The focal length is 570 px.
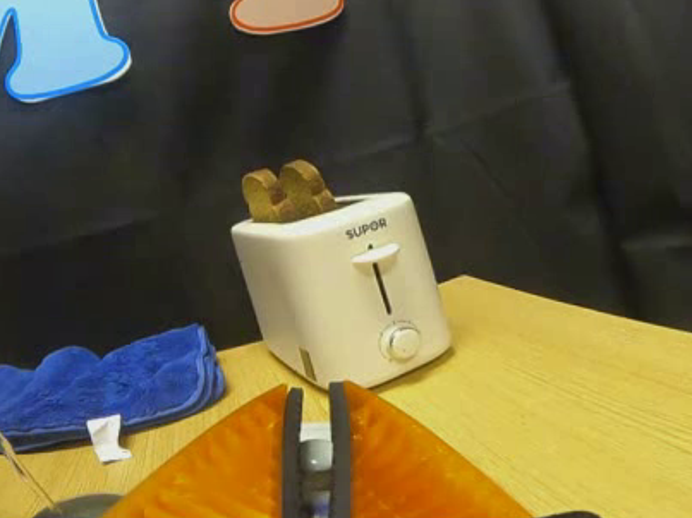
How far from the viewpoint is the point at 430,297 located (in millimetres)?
466

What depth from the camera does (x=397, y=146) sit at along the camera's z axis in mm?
742

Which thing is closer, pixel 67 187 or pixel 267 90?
pixel 67 187

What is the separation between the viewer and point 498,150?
701 millimetres

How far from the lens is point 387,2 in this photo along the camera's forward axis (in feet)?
2.344

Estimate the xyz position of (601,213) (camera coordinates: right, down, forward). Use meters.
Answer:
(0.319, -0.050, 0.629)

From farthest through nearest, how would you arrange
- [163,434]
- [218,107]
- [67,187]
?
1. [218,107]
2. [67,187]
3. [163,434]

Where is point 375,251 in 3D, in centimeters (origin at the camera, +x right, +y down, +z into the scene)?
(2.3, -0.6, 43.3)

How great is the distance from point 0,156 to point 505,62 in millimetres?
658

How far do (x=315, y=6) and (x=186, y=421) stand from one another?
24.15 inches

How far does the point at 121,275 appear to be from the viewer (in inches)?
24.51

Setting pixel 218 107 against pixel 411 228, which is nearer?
pixel 411 228

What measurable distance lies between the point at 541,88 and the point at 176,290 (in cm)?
54.0

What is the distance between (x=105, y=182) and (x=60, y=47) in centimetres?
20.3

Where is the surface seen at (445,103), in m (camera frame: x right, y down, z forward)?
(0.142, -0.240, 0.726)

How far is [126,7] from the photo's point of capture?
58.1 centimetres

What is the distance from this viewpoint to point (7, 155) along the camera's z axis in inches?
21.73

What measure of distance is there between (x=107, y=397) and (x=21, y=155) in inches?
13.46

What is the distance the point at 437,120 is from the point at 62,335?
593 millimetres

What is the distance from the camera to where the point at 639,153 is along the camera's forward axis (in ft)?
1.793

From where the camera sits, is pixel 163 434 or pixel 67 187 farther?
pixel 67 187

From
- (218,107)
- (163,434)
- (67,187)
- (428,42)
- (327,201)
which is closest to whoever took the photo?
(163,434)

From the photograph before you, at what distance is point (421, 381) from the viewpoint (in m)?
0.447
